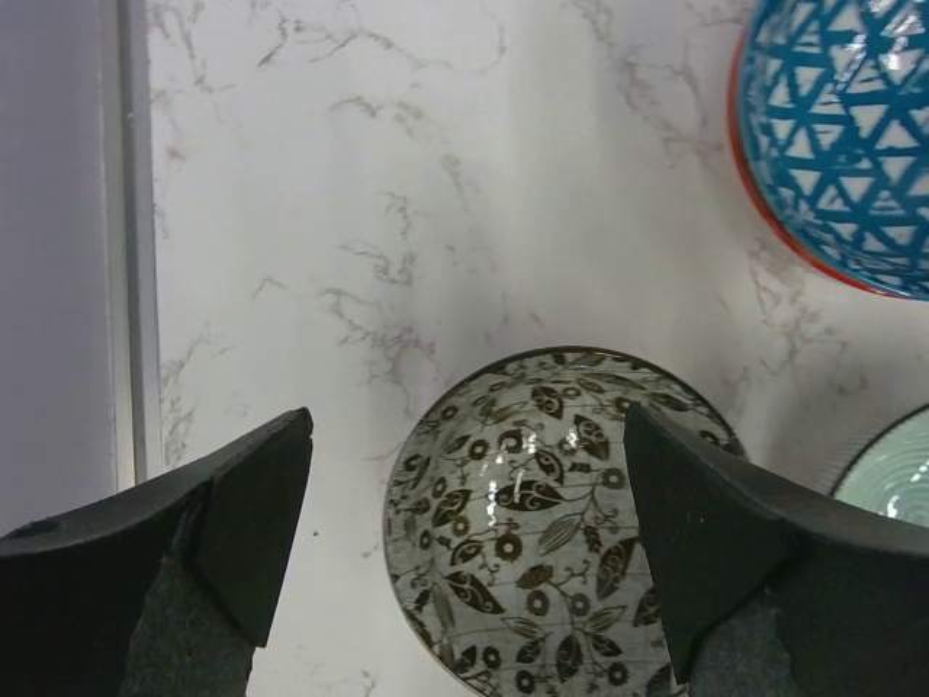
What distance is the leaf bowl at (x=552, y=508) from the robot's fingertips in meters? 0.091 meters
